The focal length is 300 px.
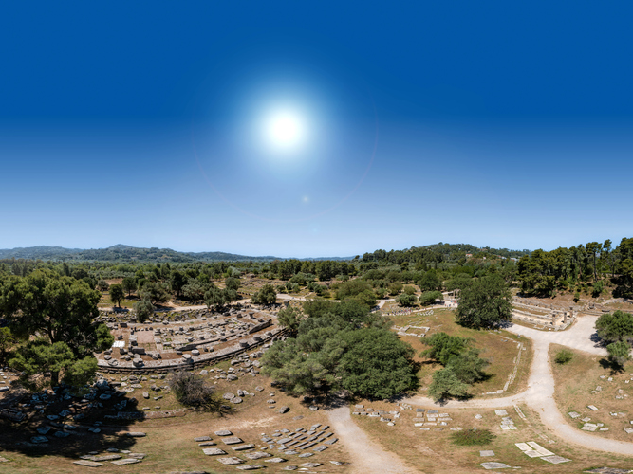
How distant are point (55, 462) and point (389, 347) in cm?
2814

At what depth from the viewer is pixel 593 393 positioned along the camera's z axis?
30270 mm

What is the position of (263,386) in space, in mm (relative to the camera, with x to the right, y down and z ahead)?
(-6197, 17532, 35335)

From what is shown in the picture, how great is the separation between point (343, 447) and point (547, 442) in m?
16.0

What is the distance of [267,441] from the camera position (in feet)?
79.9

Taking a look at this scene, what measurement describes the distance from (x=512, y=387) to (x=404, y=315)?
3371cm

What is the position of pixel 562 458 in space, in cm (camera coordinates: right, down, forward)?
(1678, 1518, 2063)

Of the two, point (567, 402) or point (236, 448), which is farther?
point (567, 402)

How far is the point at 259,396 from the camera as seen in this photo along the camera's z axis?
3315cm

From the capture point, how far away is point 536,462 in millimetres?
20059

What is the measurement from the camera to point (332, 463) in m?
20.6

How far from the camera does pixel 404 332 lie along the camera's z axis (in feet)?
181

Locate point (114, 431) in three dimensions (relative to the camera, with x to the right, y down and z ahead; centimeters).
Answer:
(-1608, 1558, 2411)

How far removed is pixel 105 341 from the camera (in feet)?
87.3

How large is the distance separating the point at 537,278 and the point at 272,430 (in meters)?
73.9

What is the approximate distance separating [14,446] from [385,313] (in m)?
62.7

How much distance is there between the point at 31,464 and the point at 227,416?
14.6m

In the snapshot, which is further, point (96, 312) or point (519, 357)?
point (519, 357)

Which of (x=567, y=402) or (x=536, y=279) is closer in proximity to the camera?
(x=567, y=402)

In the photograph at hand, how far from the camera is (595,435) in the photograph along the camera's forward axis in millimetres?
24076

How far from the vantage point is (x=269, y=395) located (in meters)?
33.3

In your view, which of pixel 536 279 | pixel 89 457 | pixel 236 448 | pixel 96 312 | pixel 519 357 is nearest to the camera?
pixel 89 457

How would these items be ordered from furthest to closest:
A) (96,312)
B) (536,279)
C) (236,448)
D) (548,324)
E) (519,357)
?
(536,279), (548,324), (519,357), (96,312), (236,448)
